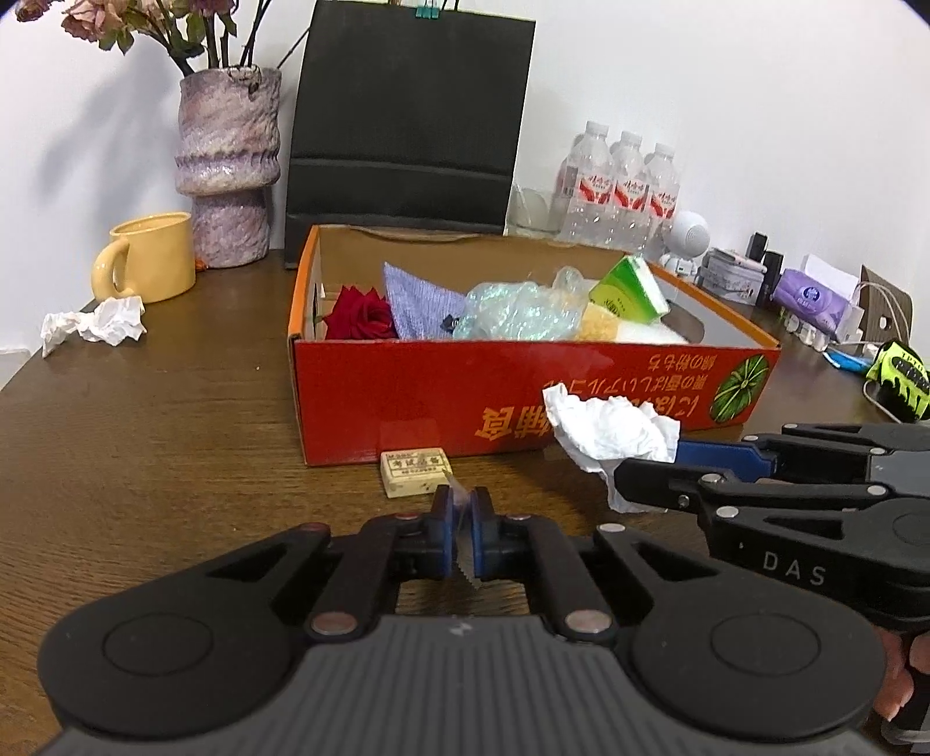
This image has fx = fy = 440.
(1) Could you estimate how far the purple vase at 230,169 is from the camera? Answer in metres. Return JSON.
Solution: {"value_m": 0.383}
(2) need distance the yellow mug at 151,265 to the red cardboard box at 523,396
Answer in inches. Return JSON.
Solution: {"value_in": 14.9}
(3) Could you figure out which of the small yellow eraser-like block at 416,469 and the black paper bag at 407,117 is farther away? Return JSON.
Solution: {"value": "black paper bag"}
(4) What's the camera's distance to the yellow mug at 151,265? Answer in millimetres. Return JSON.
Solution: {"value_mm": 335}
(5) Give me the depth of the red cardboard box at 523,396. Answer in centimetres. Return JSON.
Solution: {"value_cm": 21.5}
